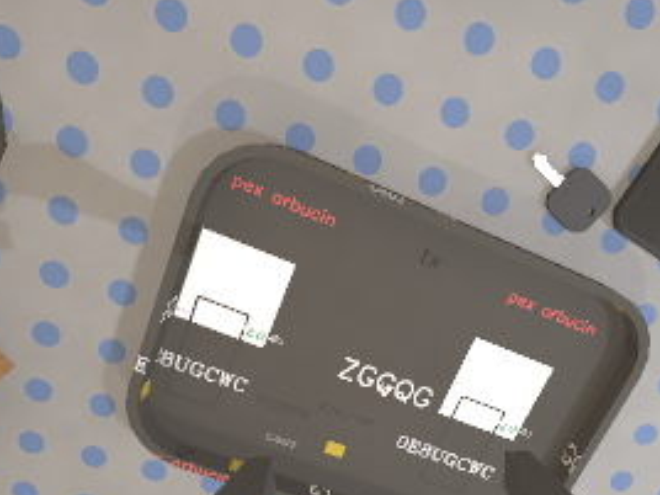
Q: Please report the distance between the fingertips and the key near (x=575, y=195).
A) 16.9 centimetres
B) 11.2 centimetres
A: A) 16.9 centimetres
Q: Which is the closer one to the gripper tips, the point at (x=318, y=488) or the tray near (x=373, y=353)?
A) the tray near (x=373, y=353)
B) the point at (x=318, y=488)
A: A) the tray near (x=373, y=353)
